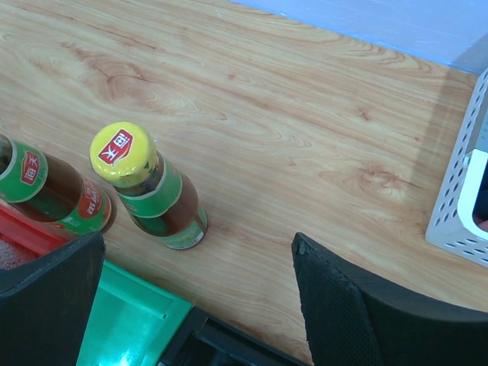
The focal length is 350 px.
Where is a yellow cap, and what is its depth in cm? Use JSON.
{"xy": [123, 147], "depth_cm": 17.5}
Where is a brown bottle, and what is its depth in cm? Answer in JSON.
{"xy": [156, 192], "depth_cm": 20.5}
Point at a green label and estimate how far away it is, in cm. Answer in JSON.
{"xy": [19, 183], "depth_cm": 22.9}
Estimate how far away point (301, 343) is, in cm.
31.4
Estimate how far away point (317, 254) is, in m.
0.114
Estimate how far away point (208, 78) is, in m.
0.402
